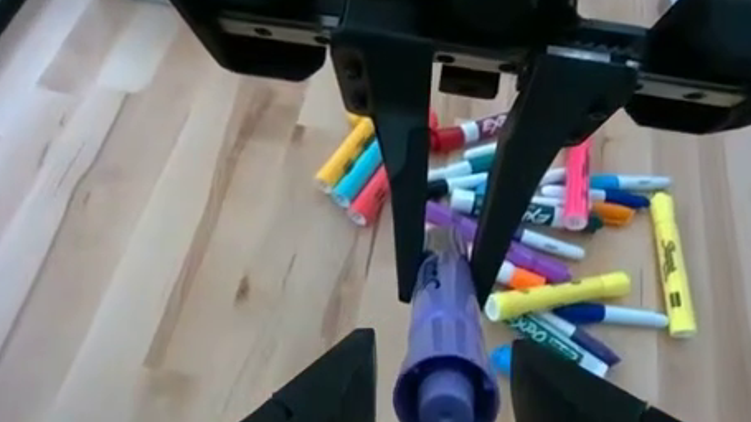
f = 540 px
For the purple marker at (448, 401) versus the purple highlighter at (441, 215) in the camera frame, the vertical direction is down.
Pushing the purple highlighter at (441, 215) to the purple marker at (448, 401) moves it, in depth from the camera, closer
